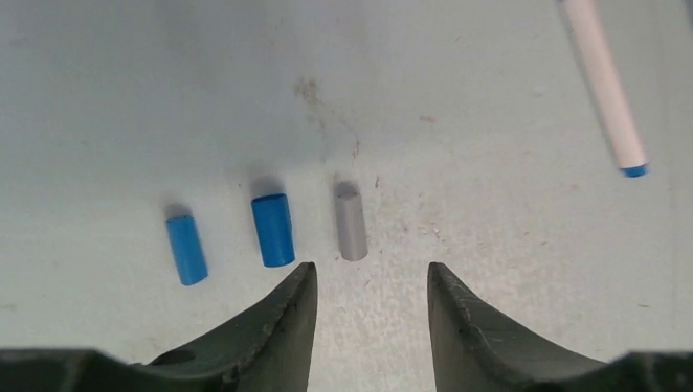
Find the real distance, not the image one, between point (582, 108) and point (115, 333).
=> approx. 25 centimeters
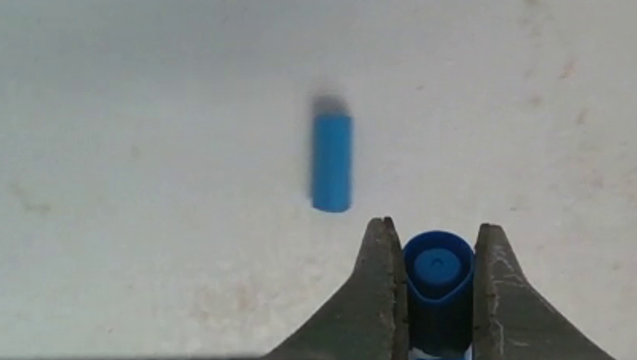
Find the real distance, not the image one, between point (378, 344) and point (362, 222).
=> approx. 15 centimeters
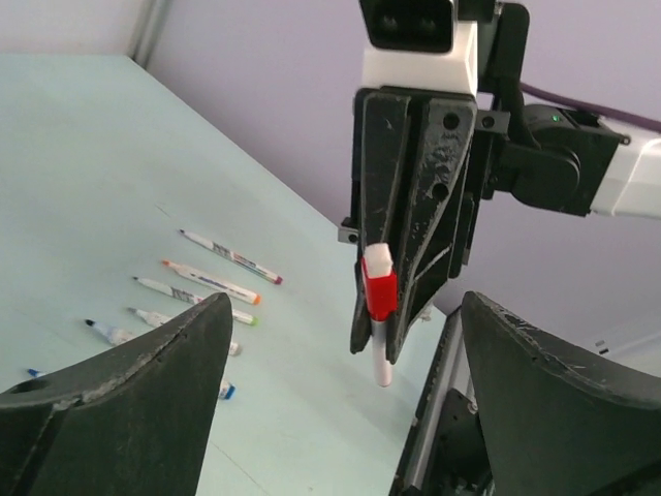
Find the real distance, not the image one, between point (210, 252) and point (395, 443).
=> approx. 30 centimeters
